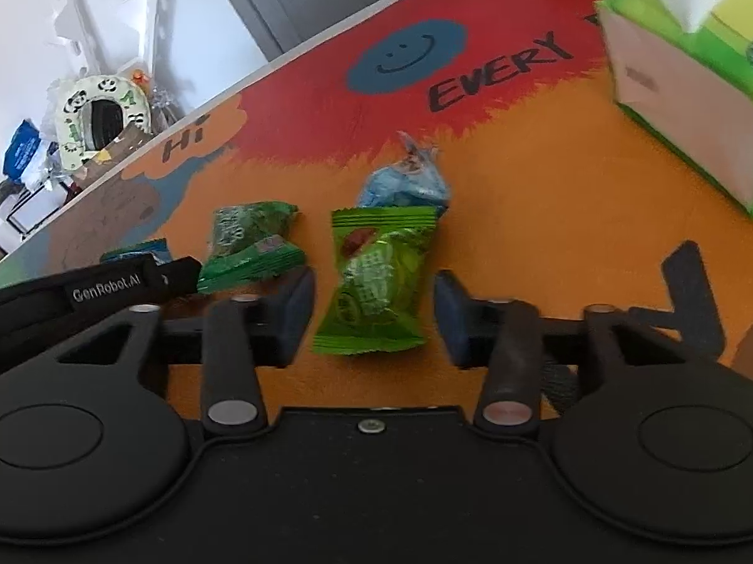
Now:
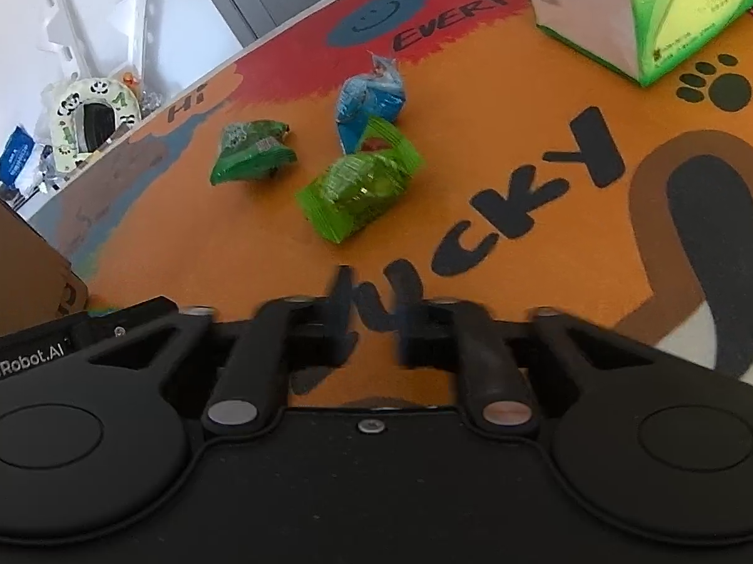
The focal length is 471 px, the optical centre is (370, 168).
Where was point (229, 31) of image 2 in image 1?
[245, 30]
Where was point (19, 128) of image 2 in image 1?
[25, 121]
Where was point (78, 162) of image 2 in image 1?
[83, 163]
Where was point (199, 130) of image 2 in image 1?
[194, 183]
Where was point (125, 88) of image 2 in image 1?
[134, 86]
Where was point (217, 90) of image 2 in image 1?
[218, 128]
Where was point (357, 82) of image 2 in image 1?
[387, 180]
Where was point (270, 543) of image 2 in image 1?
on the gripper
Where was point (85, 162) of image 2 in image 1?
[91, 161]
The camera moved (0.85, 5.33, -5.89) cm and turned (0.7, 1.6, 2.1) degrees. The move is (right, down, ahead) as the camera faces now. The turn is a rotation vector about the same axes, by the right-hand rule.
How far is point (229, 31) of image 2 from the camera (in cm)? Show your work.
In image 1: (245, 30)
Lens distortion: too large to triangulate
Depth ~ 177.2 cm
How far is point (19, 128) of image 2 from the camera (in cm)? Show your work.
In image 1: (25, 121)
Lens distortion: too large to triangulate
Depth ~ 164.8 cm
